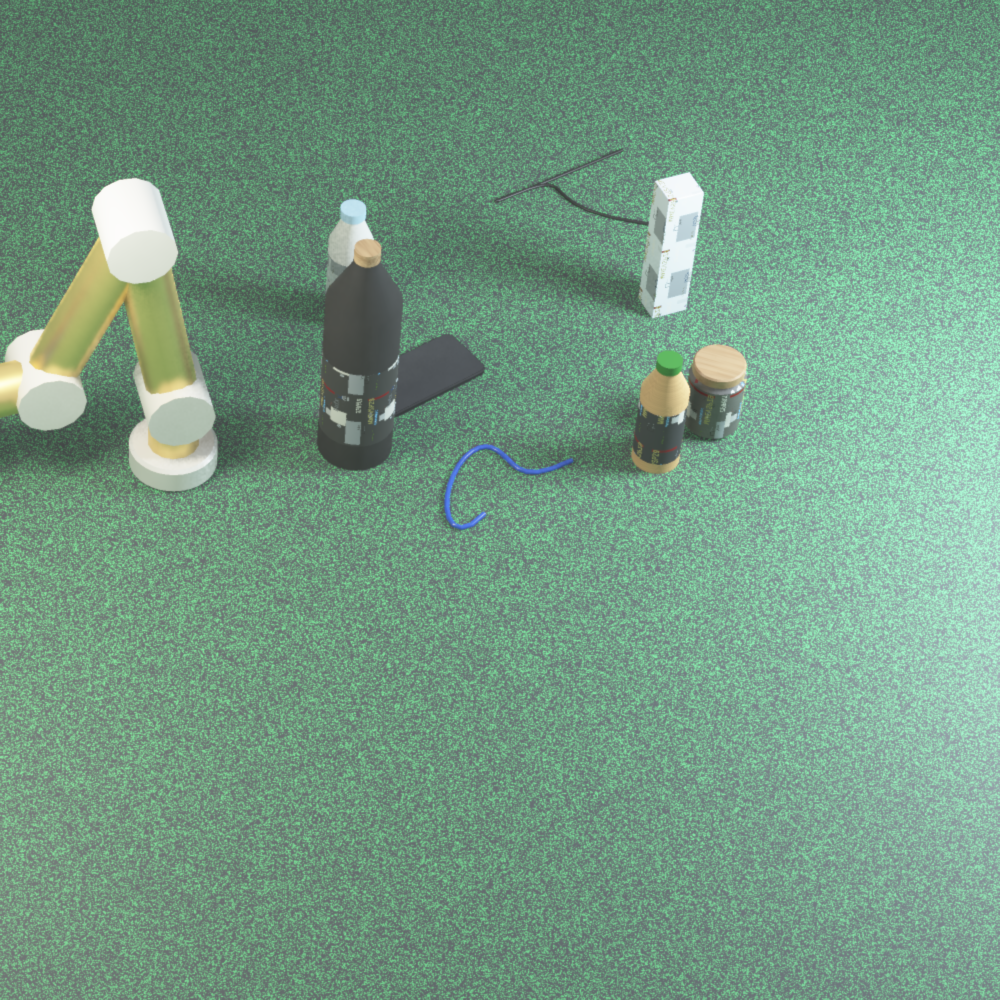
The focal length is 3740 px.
The bottle at x=360, y=363 has a depth from the camera of 4.22 m.
The distance from the jar at x=716, y=391 to the bottle at x=360, y=363 is 0.44 m.
The camera is separated from the jar at x=716, y=391 by 4.37 m.
From the viewpoint of this photo, point x=337, y=434 is 4.31 m away.
